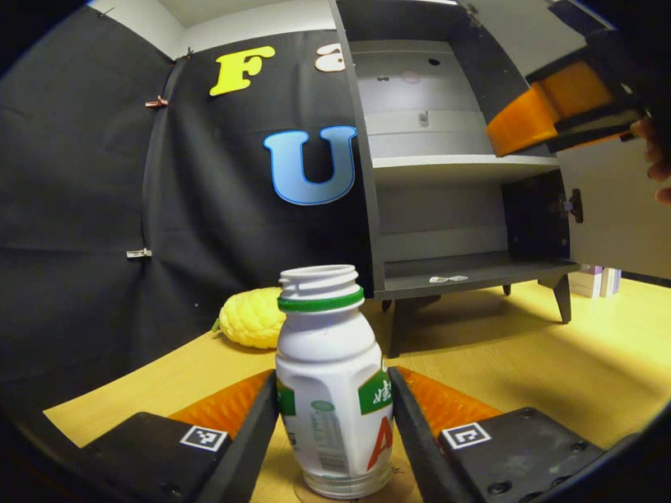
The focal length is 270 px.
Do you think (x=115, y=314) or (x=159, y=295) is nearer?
(x=115, y=314)

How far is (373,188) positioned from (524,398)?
400mm

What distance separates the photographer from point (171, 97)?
0.808m

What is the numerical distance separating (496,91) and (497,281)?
1.772 feet

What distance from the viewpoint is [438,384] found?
11.2 cm

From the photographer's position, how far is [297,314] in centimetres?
10.7

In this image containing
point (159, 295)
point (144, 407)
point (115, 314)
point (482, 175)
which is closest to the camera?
point (144, 407)

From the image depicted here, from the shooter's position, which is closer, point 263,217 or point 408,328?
point 408,328

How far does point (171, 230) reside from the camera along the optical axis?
85.1 cm

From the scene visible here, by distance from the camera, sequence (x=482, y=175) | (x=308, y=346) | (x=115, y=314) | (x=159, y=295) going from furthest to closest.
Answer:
(x=159, y=295) → (x=115, y=314) → (x=482, y=175) → (x=308, y=346)

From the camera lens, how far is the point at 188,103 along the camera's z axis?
812 mm

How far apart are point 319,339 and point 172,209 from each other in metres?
0.987

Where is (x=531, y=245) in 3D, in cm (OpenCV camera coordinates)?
(43.9, -1.2, 47.3)

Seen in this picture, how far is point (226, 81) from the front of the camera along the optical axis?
32.29 inches

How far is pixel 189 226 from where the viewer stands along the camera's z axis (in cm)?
86.6

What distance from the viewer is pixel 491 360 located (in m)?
0.350

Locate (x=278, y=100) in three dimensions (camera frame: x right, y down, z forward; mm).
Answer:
(-212, -643, 826)

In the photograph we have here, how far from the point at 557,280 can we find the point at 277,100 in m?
1.046

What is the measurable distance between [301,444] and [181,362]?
450 mm

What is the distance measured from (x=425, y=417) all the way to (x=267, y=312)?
434 millimetres

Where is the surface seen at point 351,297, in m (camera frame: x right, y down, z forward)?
(0.007, 0.022, 0.108)

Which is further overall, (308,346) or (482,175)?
(482,175)

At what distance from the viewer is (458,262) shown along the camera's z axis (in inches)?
21.12
